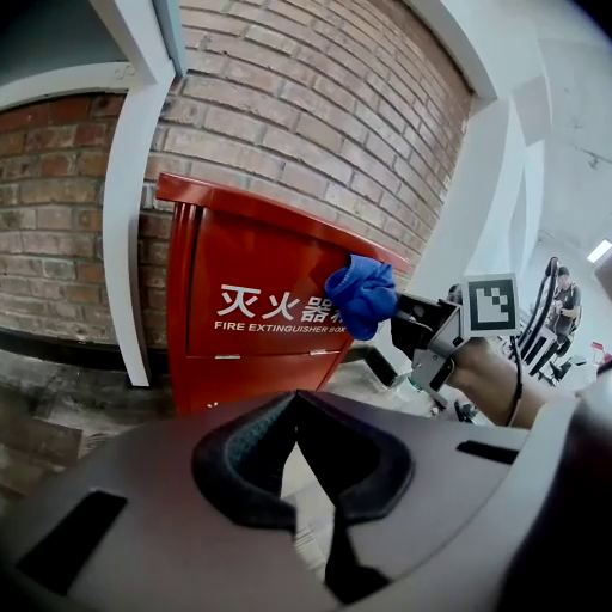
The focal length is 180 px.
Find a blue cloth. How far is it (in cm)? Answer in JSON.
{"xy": [361, 289], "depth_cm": 23.2}
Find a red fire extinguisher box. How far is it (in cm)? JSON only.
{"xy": [252, 324], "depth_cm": 23.9}
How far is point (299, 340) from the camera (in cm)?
29.0
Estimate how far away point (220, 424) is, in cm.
6.2
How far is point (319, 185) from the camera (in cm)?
38.6
